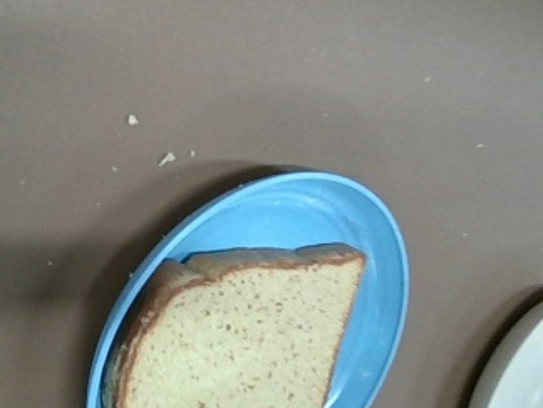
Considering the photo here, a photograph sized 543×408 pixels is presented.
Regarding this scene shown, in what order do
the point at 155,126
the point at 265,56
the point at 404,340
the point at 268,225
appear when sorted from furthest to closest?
the point at 404,340
the point at 268,225
the point at 265,56
the point at 155,126

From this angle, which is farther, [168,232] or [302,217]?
[302,217]

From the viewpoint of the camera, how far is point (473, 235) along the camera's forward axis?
468 mm

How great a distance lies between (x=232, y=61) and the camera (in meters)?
0.30

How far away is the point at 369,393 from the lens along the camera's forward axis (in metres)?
0.41

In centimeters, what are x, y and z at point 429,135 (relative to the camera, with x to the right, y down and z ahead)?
(9.6, -4.2, 40.2)

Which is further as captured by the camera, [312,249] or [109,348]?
[312,249]

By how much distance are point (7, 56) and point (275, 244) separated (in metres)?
0.17

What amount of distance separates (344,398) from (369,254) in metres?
0.09

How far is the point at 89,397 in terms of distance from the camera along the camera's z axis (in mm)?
278

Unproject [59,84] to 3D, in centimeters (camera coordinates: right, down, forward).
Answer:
(-8.3, -4.7, 24.9)

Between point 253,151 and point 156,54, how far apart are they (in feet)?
0.24

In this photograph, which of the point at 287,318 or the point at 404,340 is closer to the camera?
the point at 287,318

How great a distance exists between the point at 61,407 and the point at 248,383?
9.7 cm

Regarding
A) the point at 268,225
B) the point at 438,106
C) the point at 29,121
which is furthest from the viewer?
the point at 438,106

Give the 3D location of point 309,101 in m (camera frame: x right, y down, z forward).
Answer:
(0.019, -0.052, 0.334)

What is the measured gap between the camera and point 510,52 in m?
0.43

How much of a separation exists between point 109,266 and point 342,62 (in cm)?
15.7

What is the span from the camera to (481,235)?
476 millimetres

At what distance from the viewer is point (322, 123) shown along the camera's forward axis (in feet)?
1.13

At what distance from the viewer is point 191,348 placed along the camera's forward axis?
1.011 feet

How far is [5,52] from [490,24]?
0.29 metres

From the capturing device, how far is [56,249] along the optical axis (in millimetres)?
271
